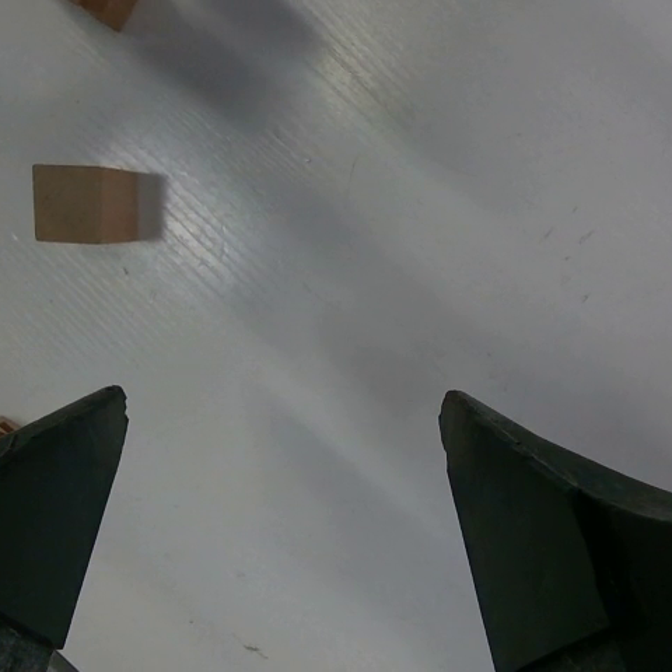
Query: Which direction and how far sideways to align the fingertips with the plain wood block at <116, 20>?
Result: Left: 70 millimeters
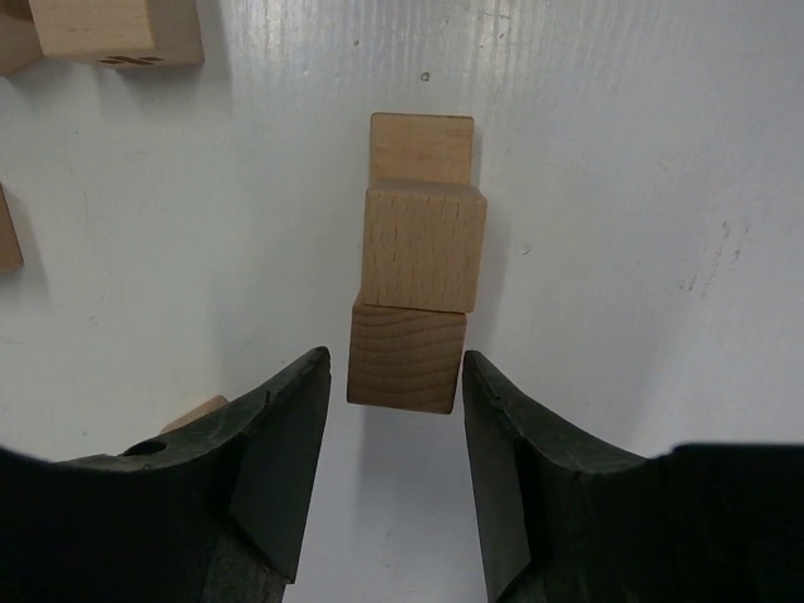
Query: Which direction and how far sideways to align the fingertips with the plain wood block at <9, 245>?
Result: Left: 133 millimeters
